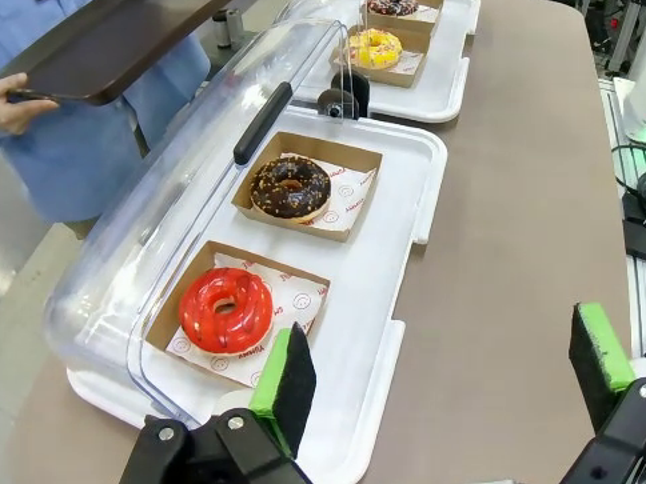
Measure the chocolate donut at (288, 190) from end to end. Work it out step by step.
Actual size: about 9.4 cm
Edge pixels: (254, 178), (328, 196)
Size in pixels = sqrt((328 - 254)^2 + (196 - 178)^2) = 76 px
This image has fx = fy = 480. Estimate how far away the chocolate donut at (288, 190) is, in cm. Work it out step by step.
Distance from the camera = focal length * actual size / size in pixels = 480 * 9.4 / 76 = 59.4 cm
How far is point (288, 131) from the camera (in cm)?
63.0
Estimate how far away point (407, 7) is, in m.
0.95
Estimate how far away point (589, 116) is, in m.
0.86
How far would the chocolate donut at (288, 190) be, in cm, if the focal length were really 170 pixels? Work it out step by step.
Distance from the camera = focal length * actual size / size in pixels = 170 * 9.4 / 76 = 21.0 cm
